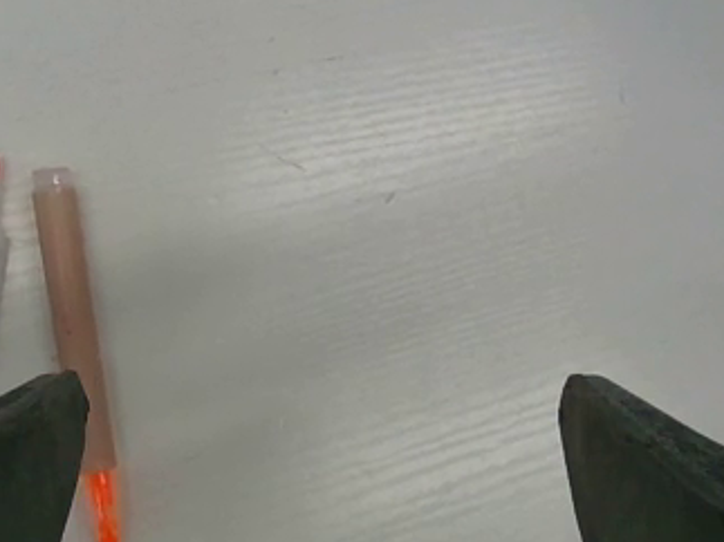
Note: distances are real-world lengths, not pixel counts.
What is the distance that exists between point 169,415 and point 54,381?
0.343 ft

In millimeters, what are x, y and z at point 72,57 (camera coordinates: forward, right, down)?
(236, -78, -57)

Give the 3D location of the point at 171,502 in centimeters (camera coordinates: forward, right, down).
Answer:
(24.2, -5.3, 6.5)

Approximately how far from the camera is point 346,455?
25.6 centimetres

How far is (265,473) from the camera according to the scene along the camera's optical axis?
0.249 meters

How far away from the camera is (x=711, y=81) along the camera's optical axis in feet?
0.962

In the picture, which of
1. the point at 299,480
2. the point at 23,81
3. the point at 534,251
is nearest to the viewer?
the point at 23,81

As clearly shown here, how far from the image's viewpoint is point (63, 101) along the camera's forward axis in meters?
0.235

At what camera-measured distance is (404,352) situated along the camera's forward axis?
0.262 m

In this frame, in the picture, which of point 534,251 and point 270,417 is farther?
point 534,251

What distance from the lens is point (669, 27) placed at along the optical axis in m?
0.289

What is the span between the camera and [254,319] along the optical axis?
0.249 m

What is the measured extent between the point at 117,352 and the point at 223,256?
39mm

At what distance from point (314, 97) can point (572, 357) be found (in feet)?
0.373

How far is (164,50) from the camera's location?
24.3 centimetres

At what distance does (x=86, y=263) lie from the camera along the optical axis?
235 millimetres

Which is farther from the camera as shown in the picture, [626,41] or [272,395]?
[626,41]

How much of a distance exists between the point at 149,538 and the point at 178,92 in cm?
12.4

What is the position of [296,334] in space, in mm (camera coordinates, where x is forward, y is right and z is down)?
(252, -19, 18)

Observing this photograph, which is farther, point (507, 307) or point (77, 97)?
point (507, 307)

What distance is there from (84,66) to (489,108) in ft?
0.391

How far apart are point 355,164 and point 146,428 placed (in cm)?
9.6

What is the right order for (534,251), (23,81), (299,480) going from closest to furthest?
(23,81) < (299,480) < (534,251)
